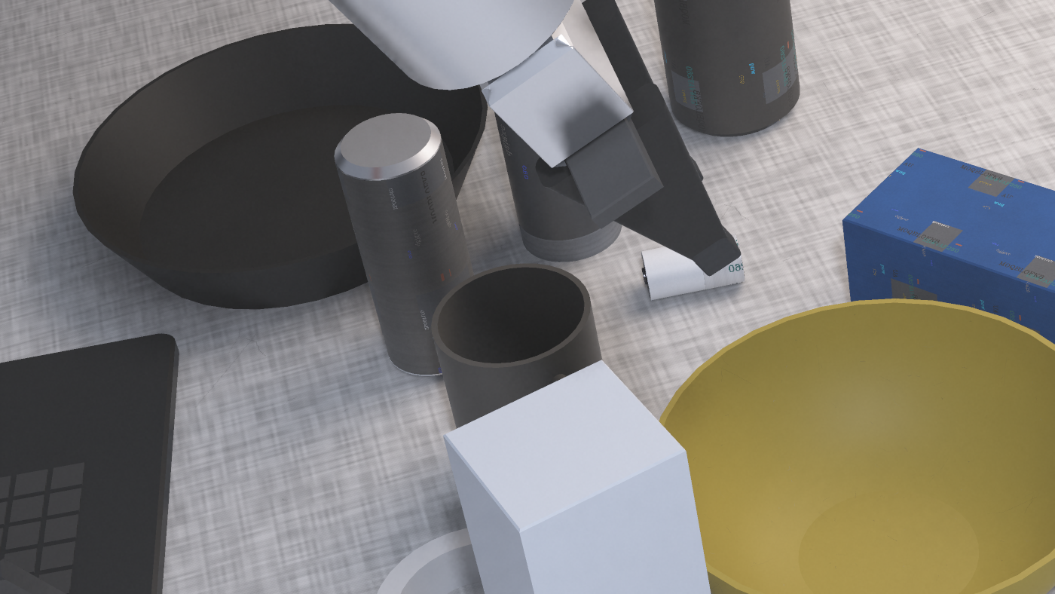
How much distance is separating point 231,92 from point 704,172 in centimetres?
30.5

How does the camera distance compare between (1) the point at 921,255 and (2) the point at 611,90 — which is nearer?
(2) the point at 611,90

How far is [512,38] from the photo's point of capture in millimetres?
548

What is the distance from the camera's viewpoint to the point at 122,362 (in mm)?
1191

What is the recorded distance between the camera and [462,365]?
1.01 meters

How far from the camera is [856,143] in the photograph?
4.103ft

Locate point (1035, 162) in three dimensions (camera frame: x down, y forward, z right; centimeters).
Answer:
(-7.2, 120.9, 27.3)

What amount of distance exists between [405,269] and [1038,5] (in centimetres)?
45.2

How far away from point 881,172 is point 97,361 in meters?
0.44

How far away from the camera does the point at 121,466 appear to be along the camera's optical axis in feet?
3.69

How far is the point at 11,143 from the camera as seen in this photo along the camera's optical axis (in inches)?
55.26

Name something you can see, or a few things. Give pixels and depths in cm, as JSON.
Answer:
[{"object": "can", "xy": [404, 229], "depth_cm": 109.2}, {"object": "battery", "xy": [683, 274], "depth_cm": 115.7}]

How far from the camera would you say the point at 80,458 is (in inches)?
44.69

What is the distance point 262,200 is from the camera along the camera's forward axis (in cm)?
130.1

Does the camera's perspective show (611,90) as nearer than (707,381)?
Yes

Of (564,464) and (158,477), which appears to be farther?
(158,477)

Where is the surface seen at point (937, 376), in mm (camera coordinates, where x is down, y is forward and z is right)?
(37, 1037, 189)

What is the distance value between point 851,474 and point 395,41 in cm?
54.3
